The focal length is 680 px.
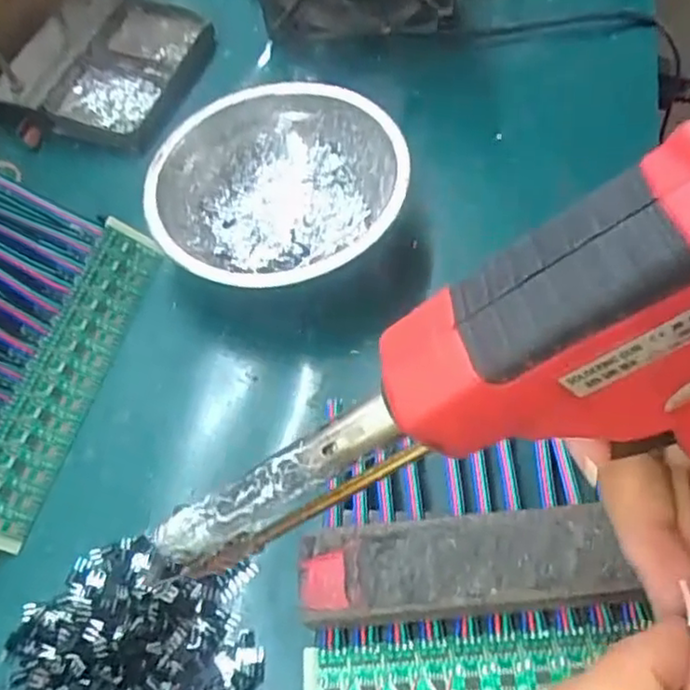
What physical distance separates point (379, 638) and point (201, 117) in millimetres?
266

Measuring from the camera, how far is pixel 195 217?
0.358 meters

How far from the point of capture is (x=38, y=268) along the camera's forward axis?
32.4 centimetres

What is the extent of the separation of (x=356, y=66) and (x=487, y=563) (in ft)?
1.027

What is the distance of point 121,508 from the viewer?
292 mm

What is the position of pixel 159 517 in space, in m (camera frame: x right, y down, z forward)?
(-0.078, 0.073, 0.288)

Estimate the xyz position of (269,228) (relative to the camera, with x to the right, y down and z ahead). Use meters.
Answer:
(-0.037, -0.058, 0.339)

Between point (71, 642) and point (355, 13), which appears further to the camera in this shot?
point (355, 13)

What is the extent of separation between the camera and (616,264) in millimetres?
118

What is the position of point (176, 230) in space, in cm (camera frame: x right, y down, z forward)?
(-8.3, -5.6, 33.6)

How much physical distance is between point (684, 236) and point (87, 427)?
0.274 metres

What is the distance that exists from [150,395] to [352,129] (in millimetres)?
170

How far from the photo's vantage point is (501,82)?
0.406 metres

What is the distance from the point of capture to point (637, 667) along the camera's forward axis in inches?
5.75

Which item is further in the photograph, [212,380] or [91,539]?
[212,380]

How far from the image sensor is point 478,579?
23.0 cm

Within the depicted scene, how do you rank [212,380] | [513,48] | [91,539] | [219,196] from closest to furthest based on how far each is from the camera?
1. [91,539]
2. [212,380]
3. [219,196]
4. [513,48]

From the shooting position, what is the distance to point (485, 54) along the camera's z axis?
418 mm

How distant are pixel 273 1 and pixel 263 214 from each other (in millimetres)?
158

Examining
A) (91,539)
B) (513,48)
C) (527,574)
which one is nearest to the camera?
(527,574)

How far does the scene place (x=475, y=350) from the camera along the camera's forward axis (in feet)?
0.432

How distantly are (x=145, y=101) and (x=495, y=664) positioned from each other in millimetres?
356

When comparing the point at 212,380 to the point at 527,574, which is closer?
the point at 527,574
